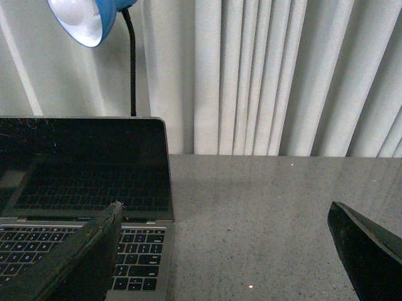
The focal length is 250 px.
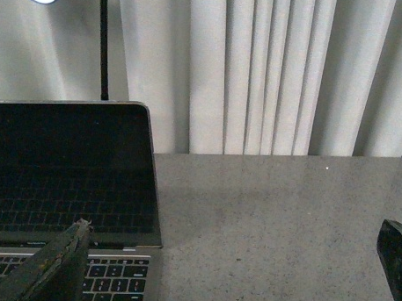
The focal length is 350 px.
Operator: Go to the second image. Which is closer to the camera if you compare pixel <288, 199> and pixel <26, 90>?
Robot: pixel <288, 199>
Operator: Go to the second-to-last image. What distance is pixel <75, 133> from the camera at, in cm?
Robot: 30.5 centimetres
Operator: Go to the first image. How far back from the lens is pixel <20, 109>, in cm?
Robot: 60.1 centimetres
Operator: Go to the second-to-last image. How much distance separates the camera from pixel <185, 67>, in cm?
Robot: 53.9 centimetres
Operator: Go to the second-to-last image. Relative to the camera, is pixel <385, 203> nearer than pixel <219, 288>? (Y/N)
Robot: N
